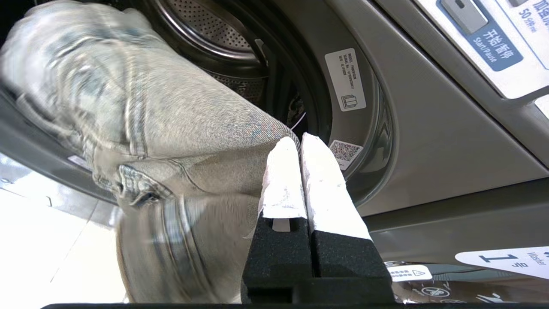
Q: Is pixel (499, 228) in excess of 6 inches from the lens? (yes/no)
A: yes
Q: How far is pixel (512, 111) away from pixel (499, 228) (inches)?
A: 8.9 inches
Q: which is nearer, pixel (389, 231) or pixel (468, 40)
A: pixel (468, 40)
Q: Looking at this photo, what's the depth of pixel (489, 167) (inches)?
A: 9.9 inches
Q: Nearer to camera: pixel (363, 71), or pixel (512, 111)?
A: pixel (512, 111)
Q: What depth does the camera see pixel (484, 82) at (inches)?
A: 6.7 inches
